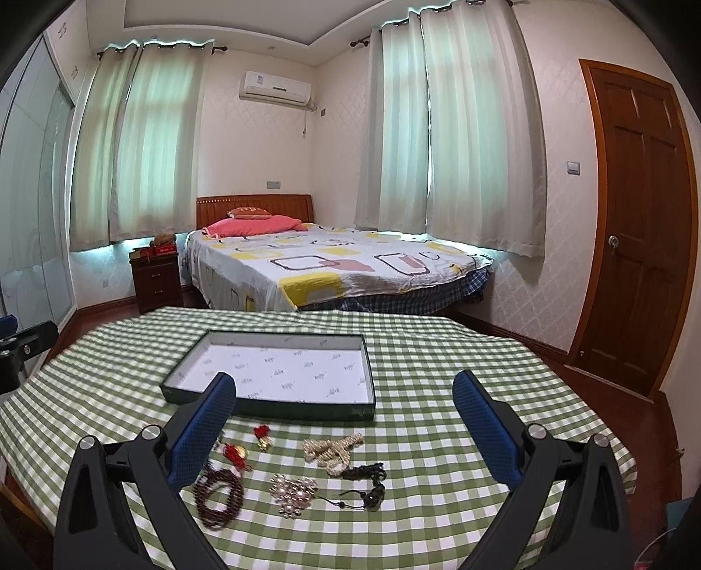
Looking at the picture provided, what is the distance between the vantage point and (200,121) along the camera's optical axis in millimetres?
1917

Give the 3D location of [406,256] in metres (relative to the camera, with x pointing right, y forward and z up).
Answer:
(0.336, 1.348, 0.230)

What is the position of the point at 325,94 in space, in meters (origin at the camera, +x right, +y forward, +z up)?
(-0.196, 2.514, 2.478)

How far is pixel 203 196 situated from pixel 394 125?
1.946 m

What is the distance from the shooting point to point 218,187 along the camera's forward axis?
2404 mm

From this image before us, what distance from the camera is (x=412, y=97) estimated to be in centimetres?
164.4

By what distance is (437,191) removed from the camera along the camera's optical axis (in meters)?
1.729

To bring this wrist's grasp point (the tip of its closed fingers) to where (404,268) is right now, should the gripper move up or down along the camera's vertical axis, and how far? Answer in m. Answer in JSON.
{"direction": "up", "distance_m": 0.182}

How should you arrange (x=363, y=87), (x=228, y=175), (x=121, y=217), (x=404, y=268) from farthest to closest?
(x=228, y=175) > (x=363, y=87) > (x=121, y=217) > (x=404, y=268)

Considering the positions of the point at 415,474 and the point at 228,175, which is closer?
the point at 415,474

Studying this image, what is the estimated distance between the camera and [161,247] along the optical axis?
1.920 meters

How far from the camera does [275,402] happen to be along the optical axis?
0.333 m

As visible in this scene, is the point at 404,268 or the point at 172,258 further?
the point at 172,258

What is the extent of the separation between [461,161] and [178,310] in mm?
1836

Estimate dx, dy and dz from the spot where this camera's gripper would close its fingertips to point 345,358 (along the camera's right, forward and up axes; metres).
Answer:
(0.006, 0.376, -0.073)

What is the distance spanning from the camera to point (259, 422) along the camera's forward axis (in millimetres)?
337

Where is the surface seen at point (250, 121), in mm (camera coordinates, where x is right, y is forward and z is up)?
(-999, 2343, 1978)

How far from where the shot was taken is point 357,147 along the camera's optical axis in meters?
2.366

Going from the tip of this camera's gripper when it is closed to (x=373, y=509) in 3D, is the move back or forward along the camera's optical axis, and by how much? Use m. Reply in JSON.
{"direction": "forward", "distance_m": 0.086}

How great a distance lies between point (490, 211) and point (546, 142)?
0.647m

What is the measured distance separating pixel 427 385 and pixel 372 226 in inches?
80.51

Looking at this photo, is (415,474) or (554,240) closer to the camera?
(415,474)

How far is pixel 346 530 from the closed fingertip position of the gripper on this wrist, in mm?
196

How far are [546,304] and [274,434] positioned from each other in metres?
1.727

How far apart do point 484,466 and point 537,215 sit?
5.117 feet

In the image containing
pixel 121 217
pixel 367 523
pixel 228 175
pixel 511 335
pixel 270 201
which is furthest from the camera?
pixel 270 201

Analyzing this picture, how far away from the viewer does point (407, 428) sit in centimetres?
33.4
